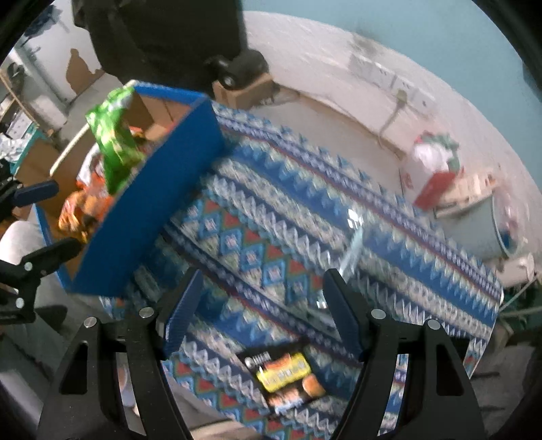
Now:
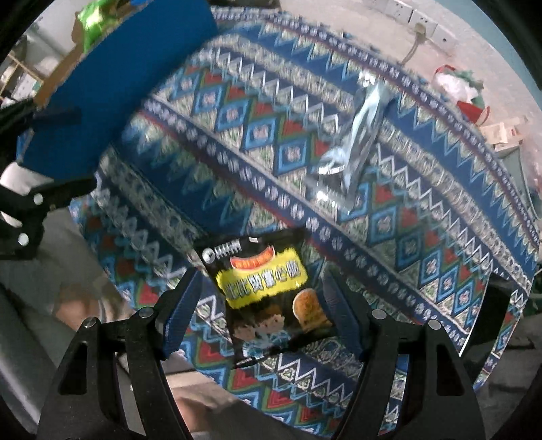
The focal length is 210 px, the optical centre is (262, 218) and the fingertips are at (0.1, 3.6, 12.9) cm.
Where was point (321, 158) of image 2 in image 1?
[317, 291]
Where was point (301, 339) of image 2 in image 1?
[309, 401]
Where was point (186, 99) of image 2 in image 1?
[212, 241]
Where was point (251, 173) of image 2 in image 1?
[269, 304]
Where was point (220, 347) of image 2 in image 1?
[258, 410]
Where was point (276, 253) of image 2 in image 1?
[291, 357]
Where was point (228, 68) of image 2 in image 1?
[243, 209]
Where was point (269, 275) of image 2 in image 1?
[288, 370]
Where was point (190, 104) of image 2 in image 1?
[216, 245]
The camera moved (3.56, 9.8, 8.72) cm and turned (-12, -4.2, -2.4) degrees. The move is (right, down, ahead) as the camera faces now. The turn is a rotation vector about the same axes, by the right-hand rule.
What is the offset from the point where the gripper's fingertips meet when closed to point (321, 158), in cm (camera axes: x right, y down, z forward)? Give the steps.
Same point in image 1: (317, 291)
Lens distortion: too large to triangulate
Estimated depth ~ 16.9 cm
Right of the camera ~ 5.1 cm
Down from the camera ~ -5.2 cm
Offset = (right, down, depth) - fingertips = (5.1, -5.2, 16.9) - (0.1, 3.6, 12.9) = (5.0, -8.8, 4.0) cm
Is that point where the fingertips would close? no
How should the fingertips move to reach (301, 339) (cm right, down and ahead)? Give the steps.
Same point in image 1: (309, 401)
Lens distortion: too large to triangulate
Estimated depth ~ 13.0 cm
Right of the camera ~ 2.8 cm
Down from the camera ~ 8.7 cm
Offset = (right, down, depth) - fingertips = (2.8, 8.7, 13.0) - (0.1, 3.6, 12.9) = (2.7, 5.1, 0.1) cm
Is that point where the fingertips would close? no
